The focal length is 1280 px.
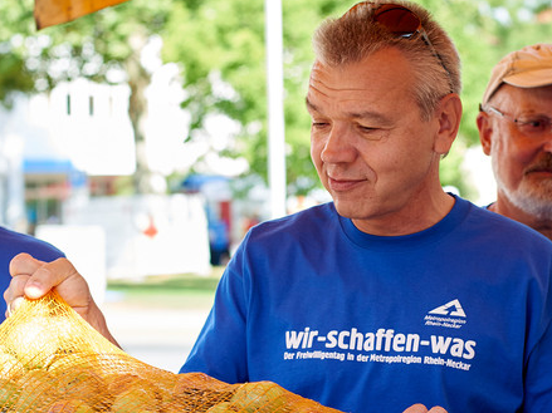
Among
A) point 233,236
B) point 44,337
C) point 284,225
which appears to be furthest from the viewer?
point 233,236

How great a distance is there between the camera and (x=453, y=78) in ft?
10.4

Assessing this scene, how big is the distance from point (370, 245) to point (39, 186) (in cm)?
4482

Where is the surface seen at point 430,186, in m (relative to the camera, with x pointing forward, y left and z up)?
(3.09, -0.37, 0.05)

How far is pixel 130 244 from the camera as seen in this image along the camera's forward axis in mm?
32234

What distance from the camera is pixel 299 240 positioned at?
10.4 feet

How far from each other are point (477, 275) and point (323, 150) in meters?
0.46

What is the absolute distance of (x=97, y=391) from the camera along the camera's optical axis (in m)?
2.52

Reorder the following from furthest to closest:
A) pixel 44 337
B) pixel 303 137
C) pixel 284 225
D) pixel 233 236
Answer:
pixel 233 236, pixel 303 137, pixel 284 225, pixel 44 337

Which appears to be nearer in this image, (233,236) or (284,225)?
(284,225)

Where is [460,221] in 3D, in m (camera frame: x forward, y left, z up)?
(3.07, -0.44, -0.04)

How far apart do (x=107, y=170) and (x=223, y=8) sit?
17.6 metres

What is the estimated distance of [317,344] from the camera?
299 centimetres

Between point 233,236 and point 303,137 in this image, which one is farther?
point 233,236

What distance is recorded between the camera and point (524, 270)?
116 inches

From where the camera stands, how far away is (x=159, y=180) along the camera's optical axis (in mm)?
32595

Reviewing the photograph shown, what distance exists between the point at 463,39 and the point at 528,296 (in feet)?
83.1

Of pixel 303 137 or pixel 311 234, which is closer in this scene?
pixel 311 234

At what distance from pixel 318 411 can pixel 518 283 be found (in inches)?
29.0

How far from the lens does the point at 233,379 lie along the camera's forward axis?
3.18 meters

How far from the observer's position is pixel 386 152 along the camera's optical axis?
9.66ft

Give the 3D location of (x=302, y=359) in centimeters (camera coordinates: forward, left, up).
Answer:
(300, -6, -36)

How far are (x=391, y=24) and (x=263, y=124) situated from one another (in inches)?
991
